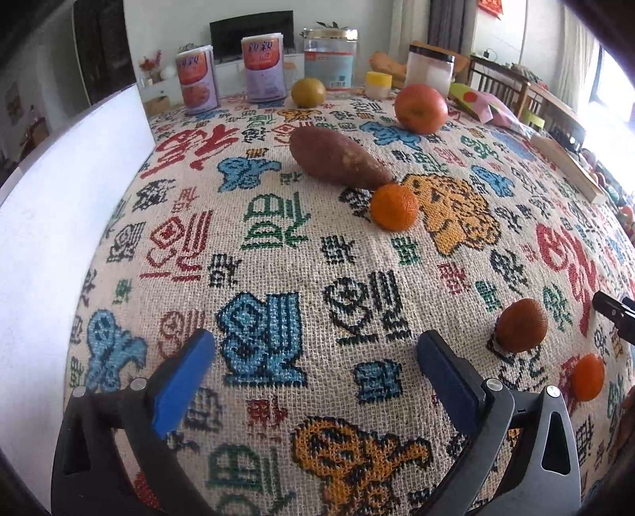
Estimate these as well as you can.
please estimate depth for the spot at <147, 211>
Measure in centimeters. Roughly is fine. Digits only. 18
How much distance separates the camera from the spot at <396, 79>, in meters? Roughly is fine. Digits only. 1.38
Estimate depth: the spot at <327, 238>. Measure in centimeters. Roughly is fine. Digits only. 15
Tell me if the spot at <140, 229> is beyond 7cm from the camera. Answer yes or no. yes
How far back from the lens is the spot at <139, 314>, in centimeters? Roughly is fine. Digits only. 12
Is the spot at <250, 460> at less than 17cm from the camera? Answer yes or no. yes
